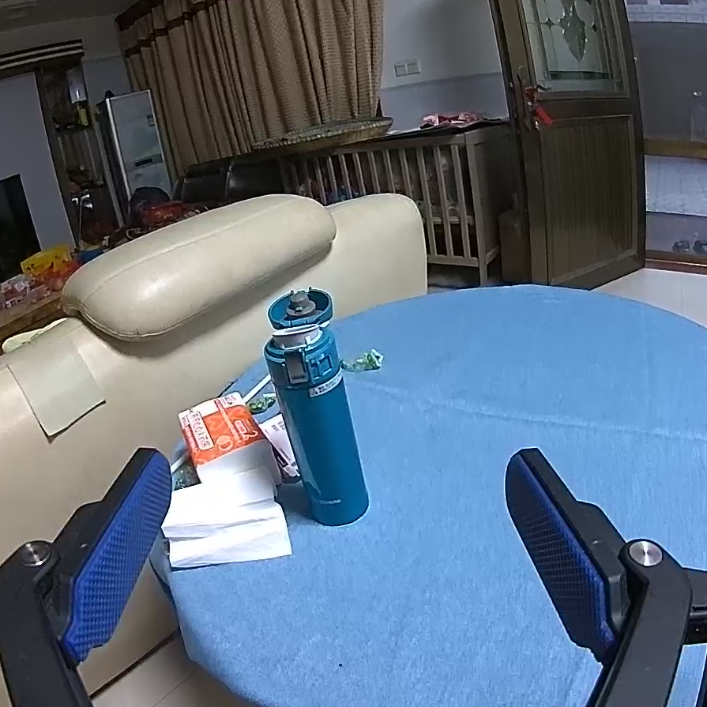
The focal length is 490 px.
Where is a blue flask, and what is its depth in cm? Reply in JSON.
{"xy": [302, 357], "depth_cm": 39.0}
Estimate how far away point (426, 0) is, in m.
2.455
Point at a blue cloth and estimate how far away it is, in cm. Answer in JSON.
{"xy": [408, 632], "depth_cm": 34.5}
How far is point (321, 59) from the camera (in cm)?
301.8
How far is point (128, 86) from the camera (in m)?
4.228
